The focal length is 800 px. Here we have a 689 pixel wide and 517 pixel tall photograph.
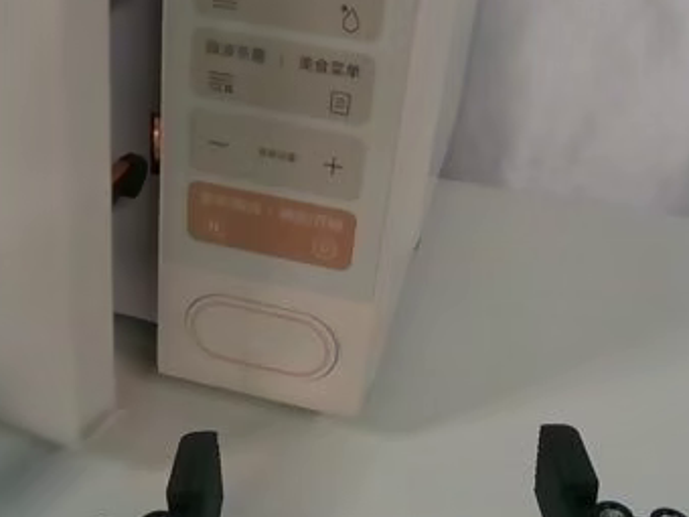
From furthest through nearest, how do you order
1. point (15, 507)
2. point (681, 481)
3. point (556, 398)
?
1. point (556, 398)
2. point (681, 481)
3. point (15, 507)

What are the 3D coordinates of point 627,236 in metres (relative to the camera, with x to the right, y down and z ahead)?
(0.179, -0.015, 0.503)

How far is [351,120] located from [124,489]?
0.148 meters

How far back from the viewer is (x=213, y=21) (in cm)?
24.1

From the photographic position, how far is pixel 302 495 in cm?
28.7

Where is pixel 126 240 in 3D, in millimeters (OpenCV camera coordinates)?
(-81, -7, 299)

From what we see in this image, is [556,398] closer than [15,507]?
No

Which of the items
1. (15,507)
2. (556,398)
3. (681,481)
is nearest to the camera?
(15,507)

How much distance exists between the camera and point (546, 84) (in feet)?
1.908

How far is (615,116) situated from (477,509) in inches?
15.06

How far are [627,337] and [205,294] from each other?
0.727 feet

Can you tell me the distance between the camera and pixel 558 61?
22.54 inches

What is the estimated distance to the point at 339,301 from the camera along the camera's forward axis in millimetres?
279

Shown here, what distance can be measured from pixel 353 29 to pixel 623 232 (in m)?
0.332

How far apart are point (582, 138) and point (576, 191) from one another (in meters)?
0.043

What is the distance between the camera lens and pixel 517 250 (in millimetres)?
470

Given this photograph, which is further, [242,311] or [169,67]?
[242,311]

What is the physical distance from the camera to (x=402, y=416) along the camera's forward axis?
330mm

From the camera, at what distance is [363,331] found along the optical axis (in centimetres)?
28.4

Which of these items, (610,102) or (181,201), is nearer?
(181,201)

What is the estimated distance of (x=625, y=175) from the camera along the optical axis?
601mm

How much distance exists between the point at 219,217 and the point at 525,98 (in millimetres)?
378

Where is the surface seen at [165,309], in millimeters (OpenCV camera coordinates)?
(-66, 18, 298)
